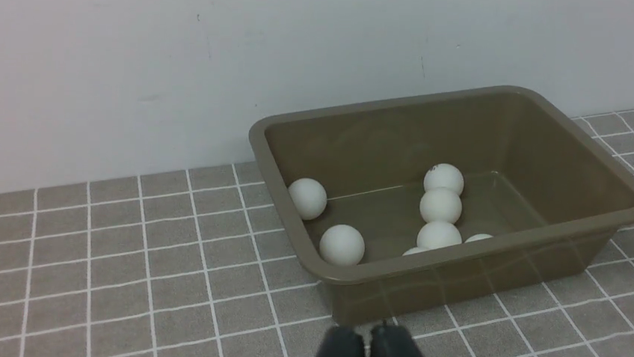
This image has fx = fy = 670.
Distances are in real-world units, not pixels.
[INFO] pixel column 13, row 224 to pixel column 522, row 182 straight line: 19 in.
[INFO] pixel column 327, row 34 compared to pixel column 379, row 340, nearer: Pixel column 379, row 340.
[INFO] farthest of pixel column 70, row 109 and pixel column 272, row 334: Pixel column 70, row 109.
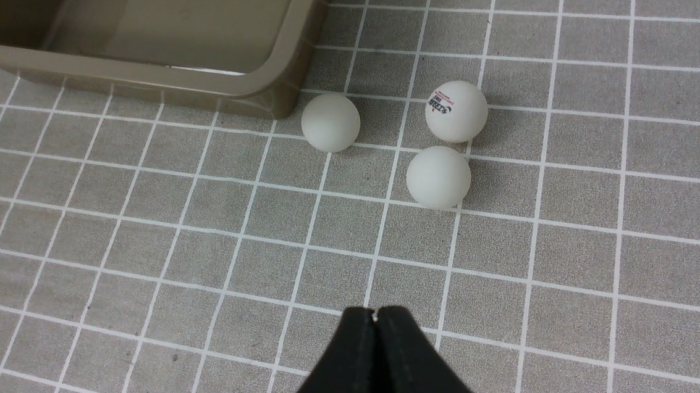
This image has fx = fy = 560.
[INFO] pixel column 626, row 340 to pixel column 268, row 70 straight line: 10 in.
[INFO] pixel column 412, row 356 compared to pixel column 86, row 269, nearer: Pixel column 412, row 356.
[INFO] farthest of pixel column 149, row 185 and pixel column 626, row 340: Pixel column 149, row 185.
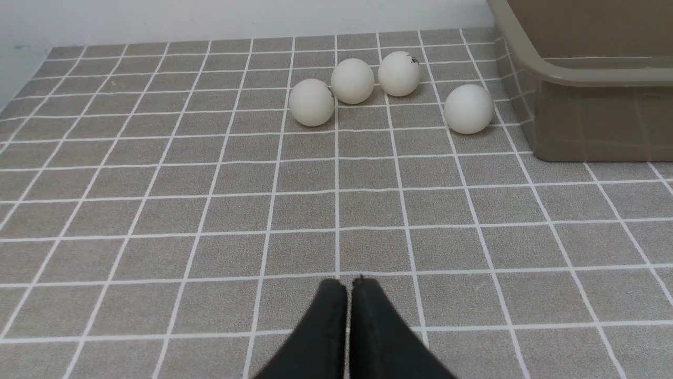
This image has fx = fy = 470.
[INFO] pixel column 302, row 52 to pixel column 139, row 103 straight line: 7 in.
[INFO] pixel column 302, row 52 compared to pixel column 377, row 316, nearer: Pixel column 377, row 316.
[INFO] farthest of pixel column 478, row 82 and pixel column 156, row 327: Pixel column 478, row 82.
